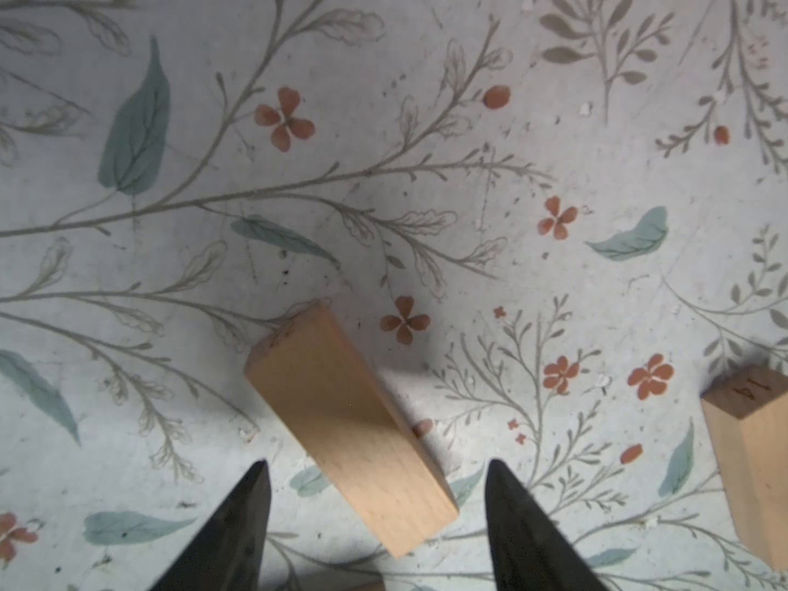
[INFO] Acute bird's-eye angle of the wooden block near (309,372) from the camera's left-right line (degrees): 58
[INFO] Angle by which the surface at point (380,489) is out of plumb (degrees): 89
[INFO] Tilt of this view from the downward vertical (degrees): 20
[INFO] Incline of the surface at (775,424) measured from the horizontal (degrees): 1
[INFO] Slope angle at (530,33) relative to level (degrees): 0
